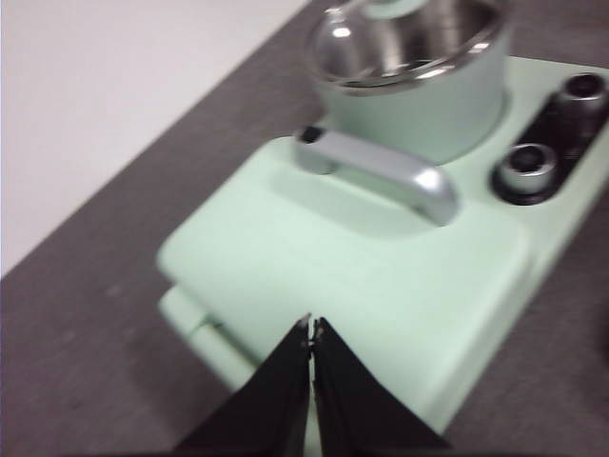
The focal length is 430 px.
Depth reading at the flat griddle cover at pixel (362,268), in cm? 29.0cm
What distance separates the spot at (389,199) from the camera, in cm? 31.7cm
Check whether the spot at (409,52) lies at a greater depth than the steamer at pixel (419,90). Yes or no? yes
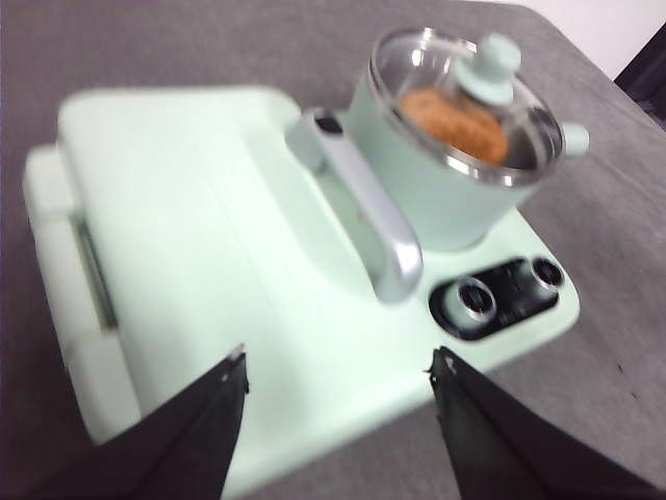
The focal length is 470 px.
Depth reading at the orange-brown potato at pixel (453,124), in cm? 33.9cm
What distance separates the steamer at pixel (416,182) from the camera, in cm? 31.6cm
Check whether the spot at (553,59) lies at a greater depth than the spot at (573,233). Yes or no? yes
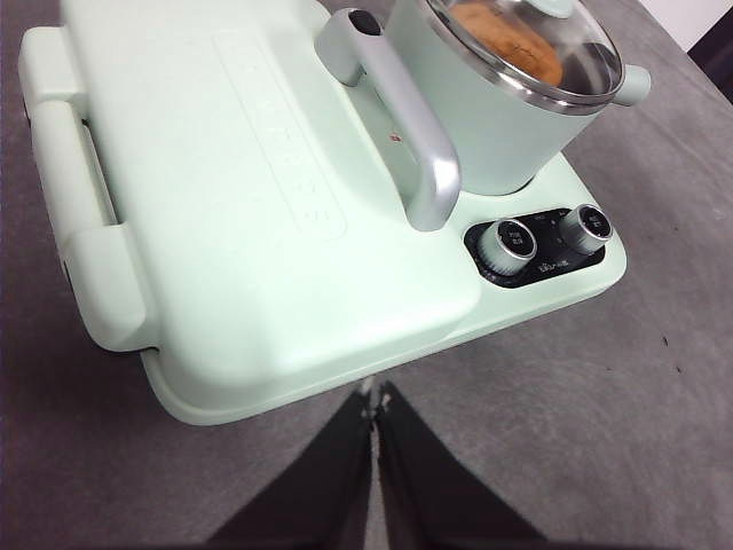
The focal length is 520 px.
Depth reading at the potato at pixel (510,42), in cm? 33.3cm
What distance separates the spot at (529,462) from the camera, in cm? 34.2cm
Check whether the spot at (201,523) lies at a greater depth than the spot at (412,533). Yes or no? yes
